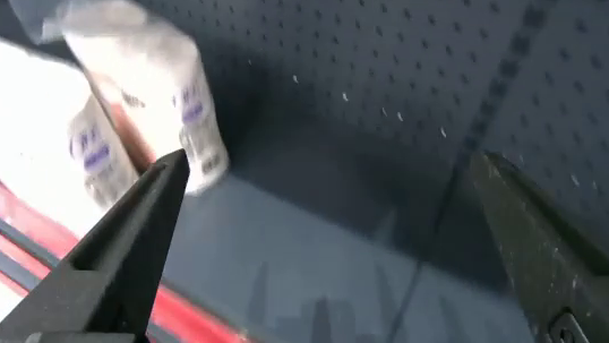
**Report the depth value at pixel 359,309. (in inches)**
12.6 inches

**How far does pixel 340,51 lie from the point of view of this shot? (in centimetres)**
44.1 centimetres

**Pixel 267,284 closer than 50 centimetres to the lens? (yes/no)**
yes

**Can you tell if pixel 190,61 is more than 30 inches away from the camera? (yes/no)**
no

